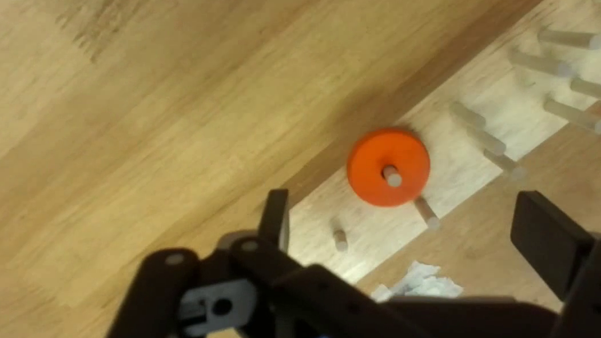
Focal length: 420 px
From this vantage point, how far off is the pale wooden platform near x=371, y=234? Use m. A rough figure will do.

0.21

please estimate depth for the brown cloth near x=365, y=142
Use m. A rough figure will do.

brown cloth not found

